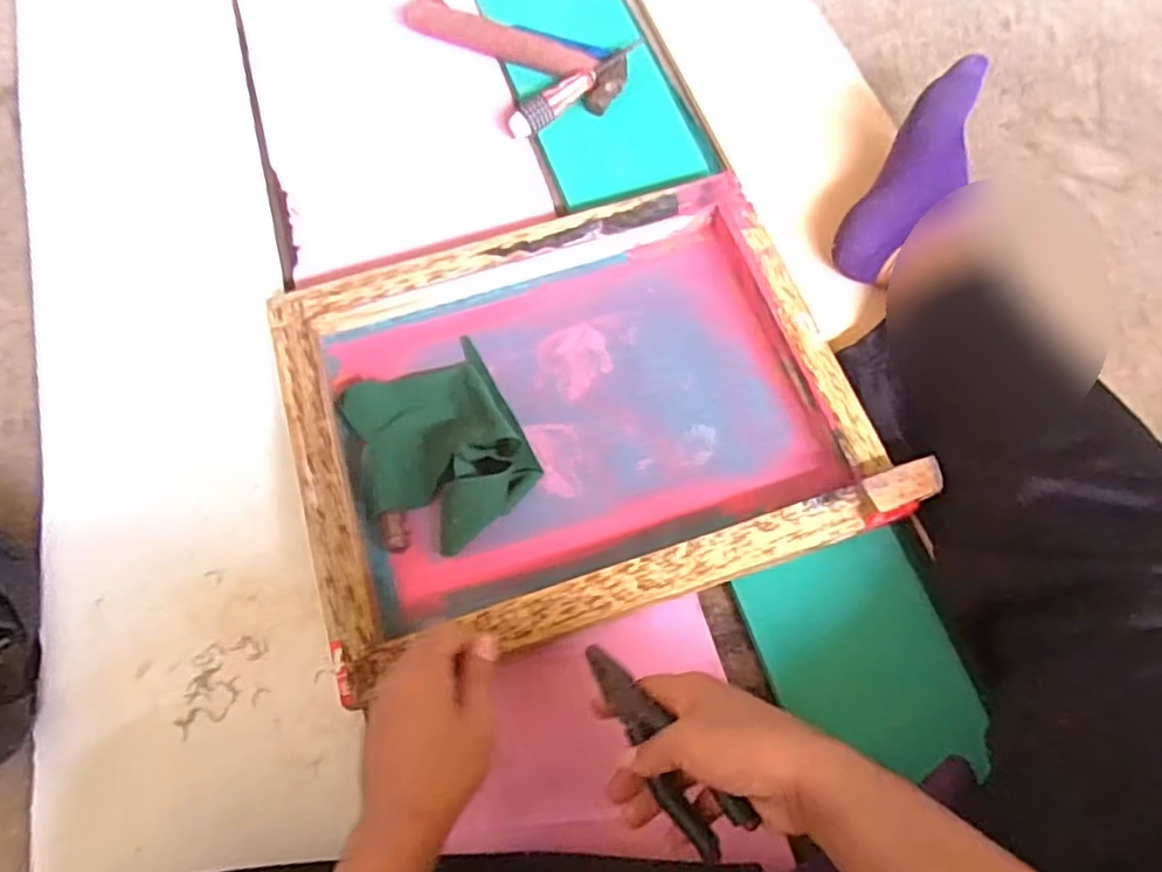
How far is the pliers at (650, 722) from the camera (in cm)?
48.6
